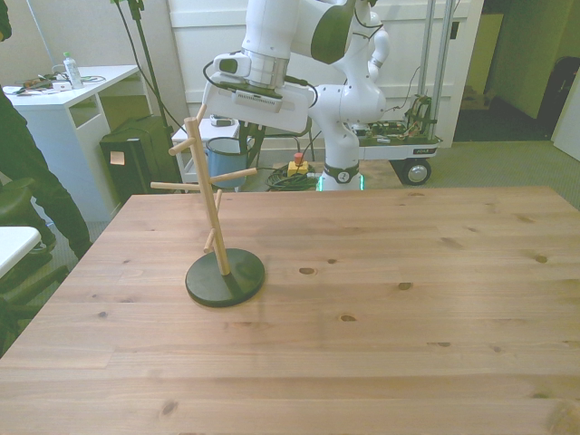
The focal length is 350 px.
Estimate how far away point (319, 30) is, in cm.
61.9
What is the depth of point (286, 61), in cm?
61.4
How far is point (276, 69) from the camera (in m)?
0.605
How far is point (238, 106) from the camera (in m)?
0.655
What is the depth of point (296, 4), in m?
0.566
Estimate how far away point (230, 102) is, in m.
0.652
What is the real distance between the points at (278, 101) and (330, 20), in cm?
16.4
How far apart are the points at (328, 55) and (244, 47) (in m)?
0.156
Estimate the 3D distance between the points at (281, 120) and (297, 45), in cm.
14.0
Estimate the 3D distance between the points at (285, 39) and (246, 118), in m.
0.155
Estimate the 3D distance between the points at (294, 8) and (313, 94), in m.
0.147
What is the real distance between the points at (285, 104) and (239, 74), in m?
0.100
